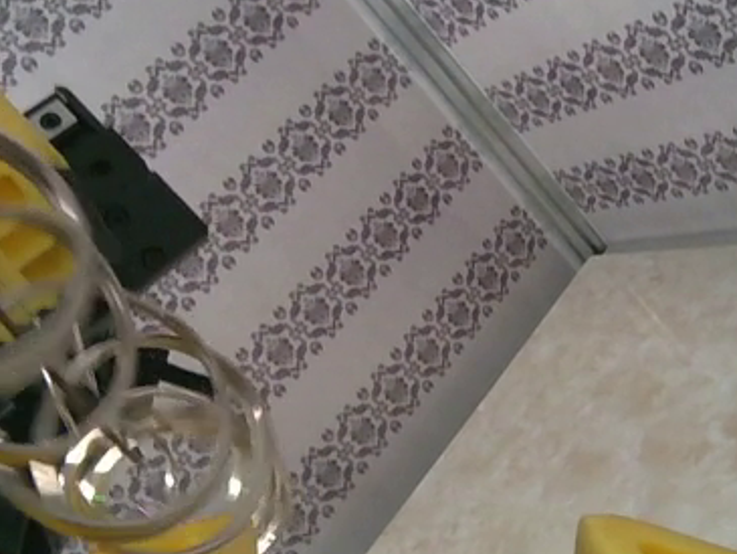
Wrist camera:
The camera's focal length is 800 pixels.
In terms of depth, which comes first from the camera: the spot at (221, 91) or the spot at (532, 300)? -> spot at (221, 91)
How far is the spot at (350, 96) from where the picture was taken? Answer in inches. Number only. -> 35.7
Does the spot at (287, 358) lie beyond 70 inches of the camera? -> Nope
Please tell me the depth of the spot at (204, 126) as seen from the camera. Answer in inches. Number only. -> 33.1
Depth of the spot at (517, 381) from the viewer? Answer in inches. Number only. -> 34.7
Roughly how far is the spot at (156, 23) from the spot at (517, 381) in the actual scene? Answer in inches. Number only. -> 21.3
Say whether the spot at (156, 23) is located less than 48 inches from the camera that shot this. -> Yep
